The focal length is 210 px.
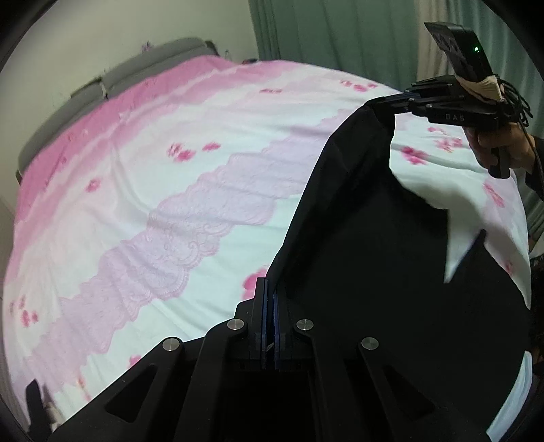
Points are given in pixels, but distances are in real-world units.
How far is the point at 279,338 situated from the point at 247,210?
20.5cm

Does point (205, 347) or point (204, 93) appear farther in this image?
point (204, 93)

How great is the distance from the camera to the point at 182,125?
0.439 metres

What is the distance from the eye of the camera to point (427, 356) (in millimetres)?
143

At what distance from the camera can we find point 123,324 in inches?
7.82

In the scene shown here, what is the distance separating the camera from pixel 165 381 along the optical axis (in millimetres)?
47

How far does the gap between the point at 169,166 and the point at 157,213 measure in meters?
0.110

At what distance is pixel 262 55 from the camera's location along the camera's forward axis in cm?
161.2

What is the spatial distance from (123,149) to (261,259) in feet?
1.700

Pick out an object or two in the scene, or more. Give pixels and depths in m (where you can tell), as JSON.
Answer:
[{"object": "green curtain", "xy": [323, 30]}, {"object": "black pants", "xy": [374, 255], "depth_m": 0.215}]

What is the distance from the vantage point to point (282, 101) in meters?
0.456

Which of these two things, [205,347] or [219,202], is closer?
[205,347]

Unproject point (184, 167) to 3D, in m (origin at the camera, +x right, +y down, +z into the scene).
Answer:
(-0.146, -0.108, 0.326)

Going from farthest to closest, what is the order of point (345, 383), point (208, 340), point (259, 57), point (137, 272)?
point (259, 57) > point (137, 272) > point (208, 340) > point (345, 383)

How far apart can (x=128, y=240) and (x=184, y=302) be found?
0.469 feet

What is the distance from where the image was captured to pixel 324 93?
0.467 meters

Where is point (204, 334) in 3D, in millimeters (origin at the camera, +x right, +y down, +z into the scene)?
(-71, 112, 200)

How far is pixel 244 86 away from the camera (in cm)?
57.0
